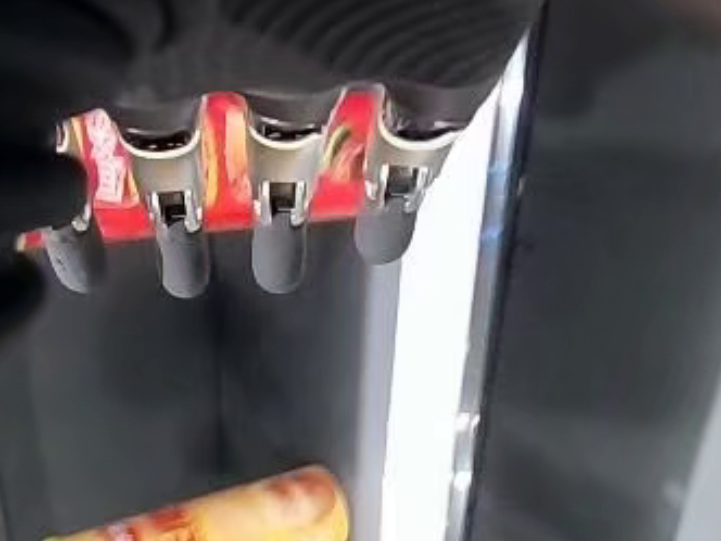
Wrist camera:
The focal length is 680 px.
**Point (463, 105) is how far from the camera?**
0.110 m.

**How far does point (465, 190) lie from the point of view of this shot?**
0.321 m.

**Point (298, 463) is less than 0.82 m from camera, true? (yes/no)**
Yes.

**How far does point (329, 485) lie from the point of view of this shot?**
0.425 m.

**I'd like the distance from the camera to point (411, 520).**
0.371 m.

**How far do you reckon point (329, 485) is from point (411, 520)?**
0.072 m.

